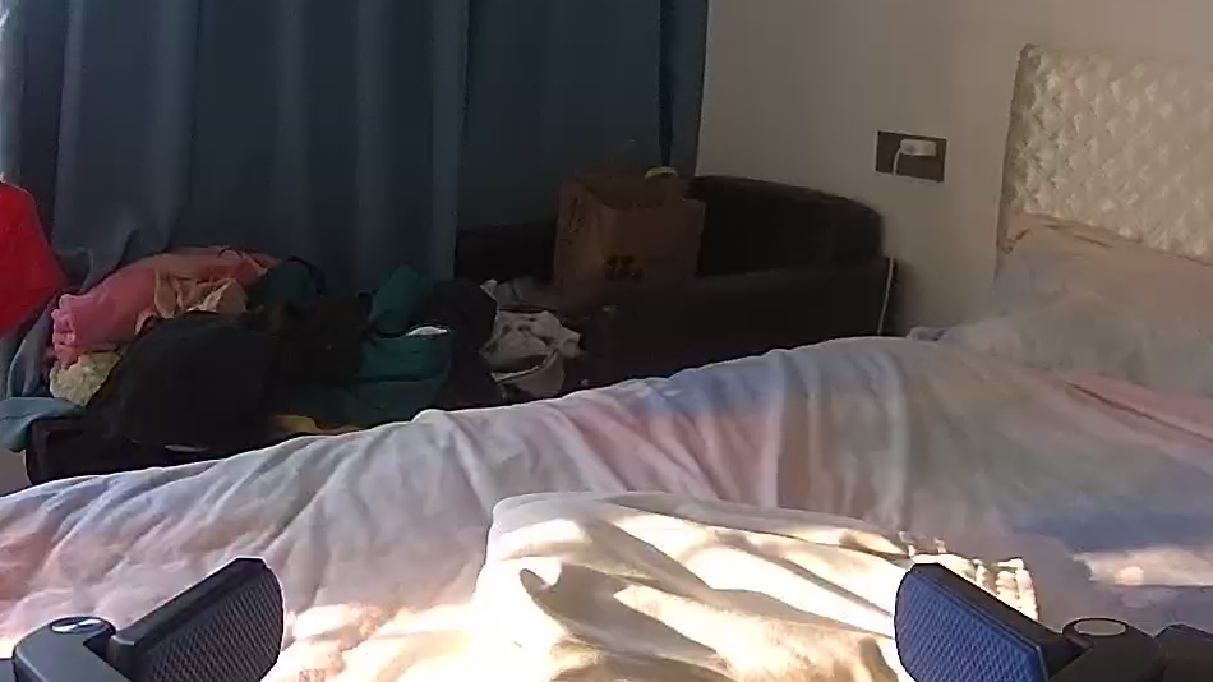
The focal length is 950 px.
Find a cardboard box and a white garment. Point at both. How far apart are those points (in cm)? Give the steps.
Cardboard box: at (622, 231), depth ≈ 191.0 cm
White garment: at (650, 630), depth ≈ 60.8 cm
Gap in the image plane ≈ 41.5 cm
Depth gap = 191.0 - 60.8 = 130.2 cm
Total distance = sqrt(gap in the image plane^2 + depth gap^2) = sqrt(41.5^2 + 130.2^2) = 136.7 cm
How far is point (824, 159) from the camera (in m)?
1.95
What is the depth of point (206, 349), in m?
1.27
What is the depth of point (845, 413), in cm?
102.1
